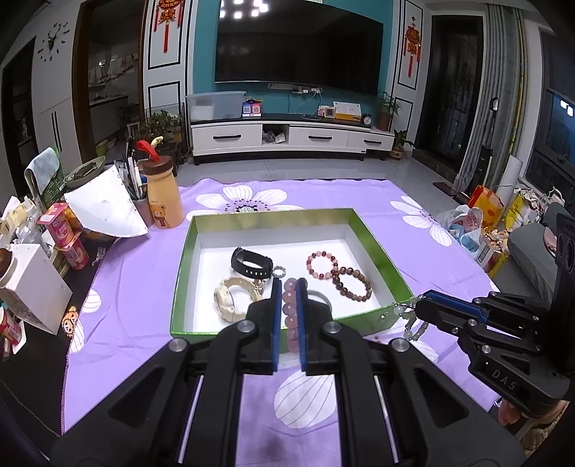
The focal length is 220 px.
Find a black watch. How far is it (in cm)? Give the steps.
Location: (240, 255)
Opposite edges: (231, 257), (271, 272)
Span in the image = sqrt((271 - 231)**2 + (272 - 257)**2) = 43 px
Actual span ~ 6.4 cm
Distance from the camera = focal length * actual span / span in the image = 220 * 6.4 / 43 = 32.7 cm
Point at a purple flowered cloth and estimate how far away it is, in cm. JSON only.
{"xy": [288, 414], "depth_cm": 17.8}
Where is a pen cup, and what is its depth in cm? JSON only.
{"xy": [142, 206], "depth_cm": 38.4}
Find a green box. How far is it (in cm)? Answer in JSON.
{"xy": [340, 229], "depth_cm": 40.8}
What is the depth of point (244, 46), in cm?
145.6
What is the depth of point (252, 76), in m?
1.654
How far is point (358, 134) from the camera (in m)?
1.992
